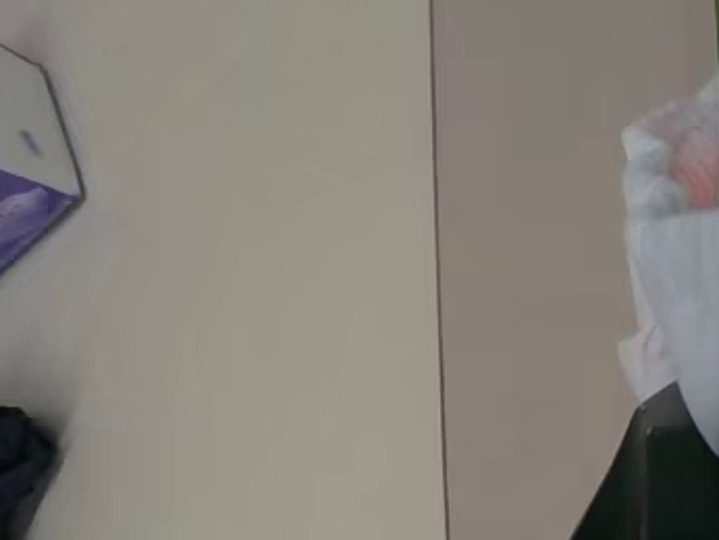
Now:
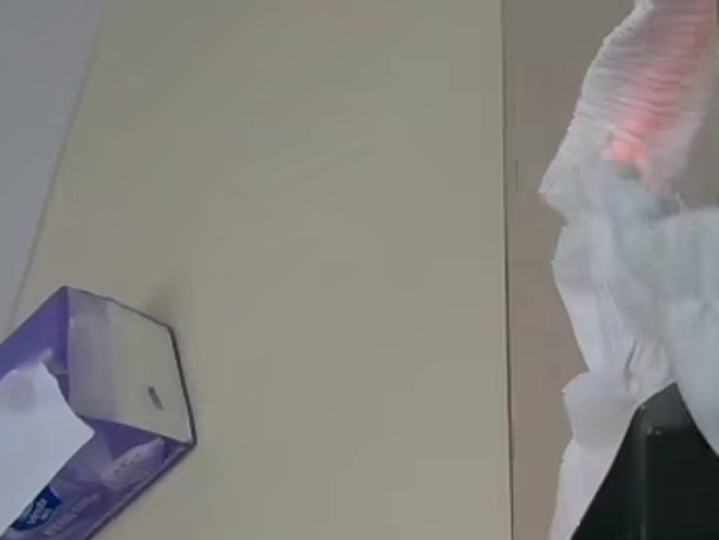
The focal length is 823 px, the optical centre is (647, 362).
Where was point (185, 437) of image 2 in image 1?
[72, 190]
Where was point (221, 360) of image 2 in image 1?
[106, 105]
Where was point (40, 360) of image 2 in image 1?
out of view
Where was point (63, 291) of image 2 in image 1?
out of view
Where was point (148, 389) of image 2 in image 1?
[22, 133]
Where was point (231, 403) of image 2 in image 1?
[121, 154]
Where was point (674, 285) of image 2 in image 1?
moved
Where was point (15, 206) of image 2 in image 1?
out of view
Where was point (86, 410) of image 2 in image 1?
out of view
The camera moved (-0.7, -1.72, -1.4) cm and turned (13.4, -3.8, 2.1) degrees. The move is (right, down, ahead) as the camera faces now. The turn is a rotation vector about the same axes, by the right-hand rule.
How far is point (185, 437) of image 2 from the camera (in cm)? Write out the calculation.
In image 1: (72, 190)
Lens distortion: too large to triangulate
Depth by eye ≈ 40.0 cm
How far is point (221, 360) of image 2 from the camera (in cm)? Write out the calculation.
In image 1: (106, 105)
Lens distortion: too large to triangulate
Depth by eye ≈ 42.0 cm
